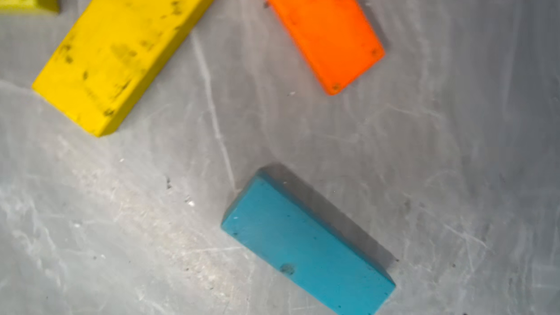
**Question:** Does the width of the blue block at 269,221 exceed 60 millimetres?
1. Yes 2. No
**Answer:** 2. No

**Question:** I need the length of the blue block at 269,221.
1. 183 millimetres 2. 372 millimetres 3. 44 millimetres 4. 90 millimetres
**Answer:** 4. 90 millimetres

